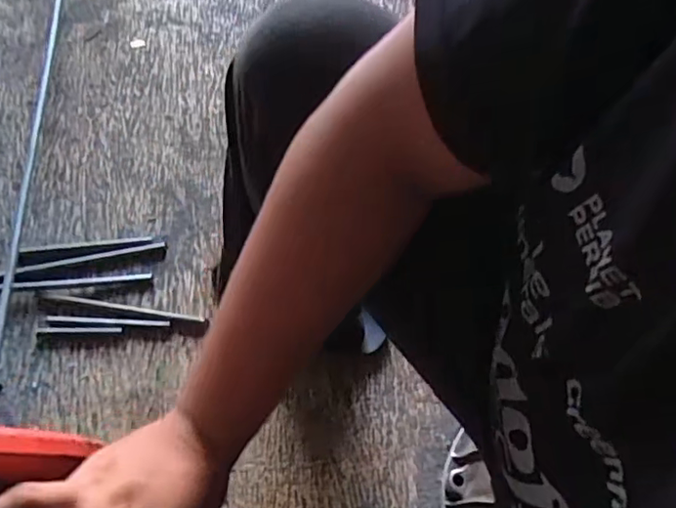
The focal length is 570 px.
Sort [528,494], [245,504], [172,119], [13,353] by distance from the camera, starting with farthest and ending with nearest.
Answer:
[172,119] > [13,353] > [245,504] > [528,494]

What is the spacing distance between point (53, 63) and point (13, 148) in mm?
190

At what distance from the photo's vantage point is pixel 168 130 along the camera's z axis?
0.94m

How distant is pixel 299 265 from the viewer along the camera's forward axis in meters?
0.33

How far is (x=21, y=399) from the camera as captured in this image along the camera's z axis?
72.9 cm

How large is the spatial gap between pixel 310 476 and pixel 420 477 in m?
0.14

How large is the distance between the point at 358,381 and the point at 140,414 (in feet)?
0.92

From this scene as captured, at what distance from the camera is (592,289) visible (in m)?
0.20

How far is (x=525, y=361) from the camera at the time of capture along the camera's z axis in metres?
0.28

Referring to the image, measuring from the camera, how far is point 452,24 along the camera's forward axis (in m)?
0.24

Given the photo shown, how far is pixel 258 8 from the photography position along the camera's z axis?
109.5 cm

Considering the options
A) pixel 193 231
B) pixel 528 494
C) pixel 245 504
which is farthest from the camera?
pixel 193 231

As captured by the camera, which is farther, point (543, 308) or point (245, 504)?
point (245, 504)

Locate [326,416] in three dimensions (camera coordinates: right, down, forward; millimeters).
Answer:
(-14, 206, 725)

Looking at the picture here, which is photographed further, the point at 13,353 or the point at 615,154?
the point at 13,353

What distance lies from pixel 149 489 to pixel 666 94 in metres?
0.32

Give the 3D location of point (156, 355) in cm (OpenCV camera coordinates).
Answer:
(-24.1, 13.5, 76.2)

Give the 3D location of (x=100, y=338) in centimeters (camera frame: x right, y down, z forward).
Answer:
(-31.9, 11.3, 76.6)

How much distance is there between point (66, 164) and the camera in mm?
900

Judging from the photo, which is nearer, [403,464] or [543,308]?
[543,308]

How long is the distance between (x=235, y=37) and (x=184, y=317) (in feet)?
1.82

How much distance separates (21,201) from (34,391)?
0.30 m

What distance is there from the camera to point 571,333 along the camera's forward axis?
22.7cm
